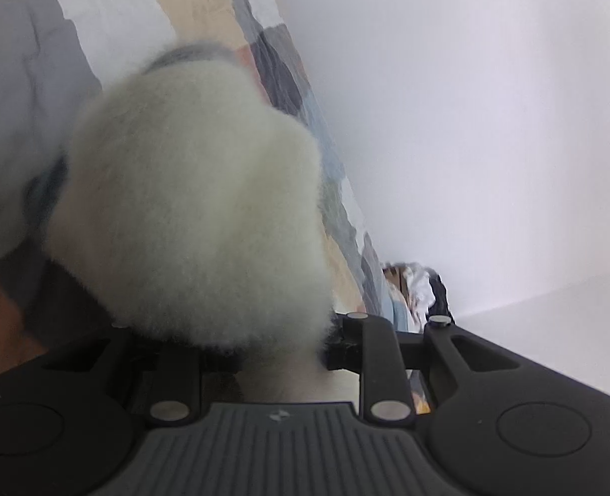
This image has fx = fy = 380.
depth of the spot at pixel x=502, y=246 165.1 cm
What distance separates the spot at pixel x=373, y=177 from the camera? 152.9 cm
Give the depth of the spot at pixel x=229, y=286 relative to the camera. 9.2 cm
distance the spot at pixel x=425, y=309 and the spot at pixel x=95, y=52 162.8 cm
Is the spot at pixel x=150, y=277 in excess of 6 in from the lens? no
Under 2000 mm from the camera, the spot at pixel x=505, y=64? yes
